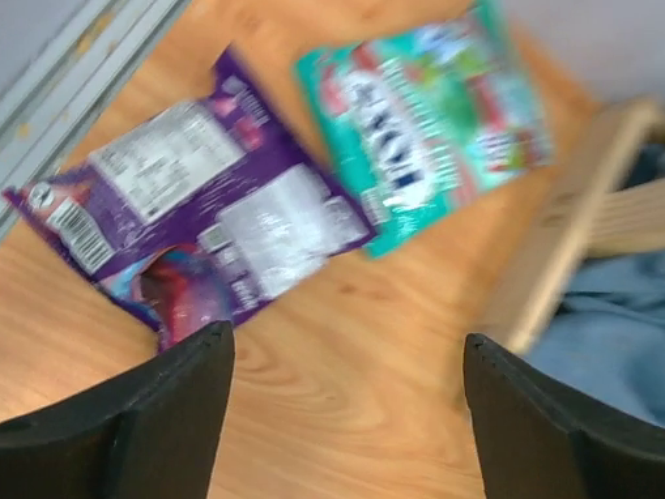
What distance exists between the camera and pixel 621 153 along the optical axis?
1.198ft

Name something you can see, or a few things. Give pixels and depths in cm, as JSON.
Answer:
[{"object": "purple packet", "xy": [191, 217], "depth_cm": 25.9}, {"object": "metal frame rail", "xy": [42, 101], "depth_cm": 32.8}, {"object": "teal packet", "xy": [426, 112], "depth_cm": 34.1}]

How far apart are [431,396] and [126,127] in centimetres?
25.5

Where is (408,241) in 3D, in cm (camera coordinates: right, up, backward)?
(5.2, 0.6, -35.2)

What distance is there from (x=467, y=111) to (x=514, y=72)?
6.6cm

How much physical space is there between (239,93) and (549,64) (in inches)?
10.99

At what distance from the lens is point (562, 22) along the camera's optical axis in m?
0.396

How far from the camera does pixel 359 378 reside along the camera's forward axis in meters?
0.324

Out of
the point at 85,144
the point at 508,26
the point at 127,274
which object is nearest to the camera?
the point at 127,274

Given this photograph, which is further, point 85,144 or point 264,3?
point 264,3

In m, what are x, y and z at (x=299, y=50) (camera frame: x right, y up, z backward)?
(-0.021, 0.132, -0.344)

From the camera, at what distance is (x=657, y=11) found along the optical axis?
35.3 cm

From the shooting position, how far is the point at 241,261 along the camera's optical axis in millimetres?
273

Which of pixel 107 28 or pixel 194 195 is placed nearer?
pixel 194 195

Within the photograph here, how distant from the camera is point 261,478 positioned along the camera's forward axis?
0.960 ft

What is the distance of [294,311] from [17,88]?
0.716ft

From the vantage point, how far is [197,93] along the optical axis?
316 millimetres

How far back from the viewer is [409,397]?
33.4cm
